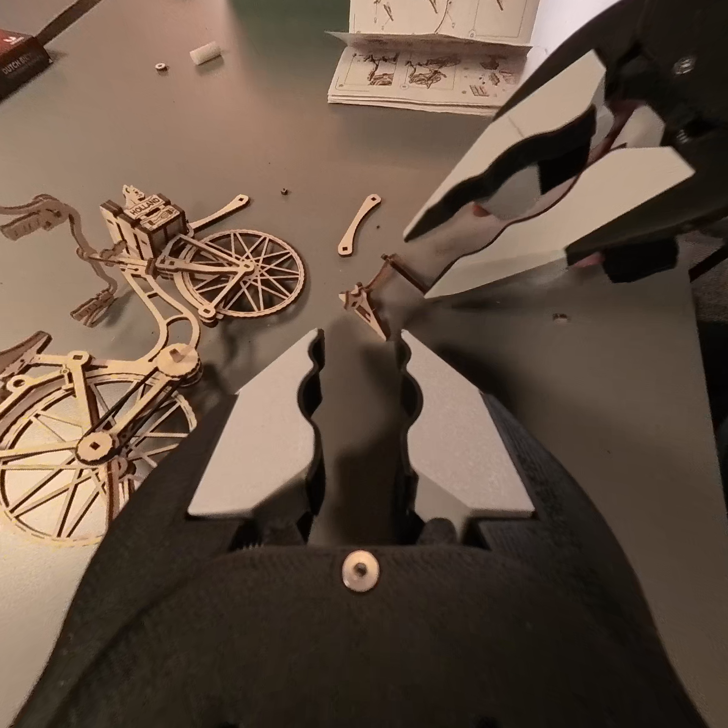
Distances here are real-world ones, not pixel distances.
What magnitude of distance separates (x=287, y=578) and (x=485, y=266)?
13.7 centimetres

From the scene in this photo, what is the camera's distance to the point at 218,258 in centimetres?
17.4

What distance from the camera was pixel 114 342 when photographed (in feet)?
0.566

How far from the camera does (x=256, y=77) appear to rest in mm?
275

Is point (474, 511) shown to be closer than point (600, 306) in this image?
Yes

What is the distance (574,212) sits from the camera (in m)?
0.119

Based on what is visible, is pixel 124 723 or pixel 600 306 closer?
pixel 124 723

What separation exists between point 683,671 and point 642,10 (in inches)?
9.59

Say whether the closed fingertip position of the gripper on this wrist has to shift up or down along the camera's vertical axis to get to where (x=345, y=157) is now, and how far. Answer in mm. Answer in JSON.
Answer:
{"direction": "up", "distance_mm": 140}

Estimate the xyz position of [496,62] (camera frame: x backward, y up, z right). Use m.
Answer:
(-0.261, 0.258, 0.114)

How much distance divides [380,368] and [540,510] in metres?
0.107

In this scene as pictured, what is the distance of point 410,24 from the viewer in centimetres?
27.3

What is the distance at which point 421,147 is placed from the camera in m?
0.232

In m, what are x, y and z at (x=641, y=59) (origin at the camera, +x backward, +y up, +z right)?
(-0.112, 0.112, 0.102)

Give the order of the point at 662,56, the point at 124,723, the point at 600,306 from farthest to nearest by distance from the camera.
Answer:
the point at 600,306 → the point at 662,56 → the point at 124,723

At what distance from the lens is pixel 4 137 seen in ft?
0.818

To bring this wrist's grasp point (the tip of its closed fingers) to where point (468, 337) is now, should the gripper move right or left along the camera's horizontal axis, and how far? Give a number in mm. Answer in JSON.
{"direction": "right", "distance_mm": 57}

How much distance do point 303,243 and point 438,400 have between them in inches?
5.94

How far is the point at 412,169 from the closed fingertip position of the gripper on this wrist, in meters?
0.149

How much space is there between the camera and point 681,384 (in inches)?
6.09

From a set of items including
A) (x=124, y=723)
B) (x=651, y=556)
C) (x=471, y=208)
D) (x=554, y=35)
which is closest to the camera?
(x=124, y=723)

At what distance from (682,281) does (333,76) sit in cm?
31.3

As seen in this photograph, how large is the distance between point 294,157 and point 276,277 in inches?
4.62

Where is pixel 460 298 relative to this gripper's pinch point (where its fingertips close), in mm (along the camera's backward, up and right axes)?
(-26, 23, 56)

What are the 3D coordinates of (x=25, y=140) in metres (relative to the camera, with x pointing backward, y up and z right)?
(-0.247, 0.181, -0.273)

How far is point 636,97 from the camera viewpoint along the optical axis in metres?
0.121

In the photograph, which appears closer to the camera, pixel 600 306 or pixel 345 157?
pixel 600 306
